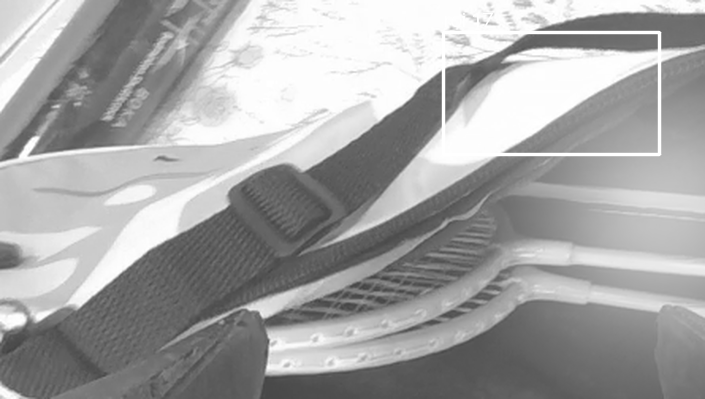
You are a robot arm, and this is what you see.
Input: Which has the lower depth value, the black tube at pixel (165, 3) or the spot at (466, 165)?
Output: spot at (466, 165)
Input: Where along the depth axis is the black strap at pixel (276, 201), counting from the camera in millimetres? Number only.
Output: 176
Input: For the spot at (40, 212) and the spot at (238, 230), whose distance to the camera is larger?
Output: spot at (40, 212)
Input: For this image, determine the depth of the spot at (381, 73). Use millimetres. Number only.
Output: 415
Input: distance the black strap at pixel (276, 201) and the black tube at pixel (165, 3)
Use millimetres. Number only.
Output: 293
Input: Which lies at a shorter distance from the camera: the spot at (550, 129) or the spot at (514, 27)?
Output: spot at (550, 129)
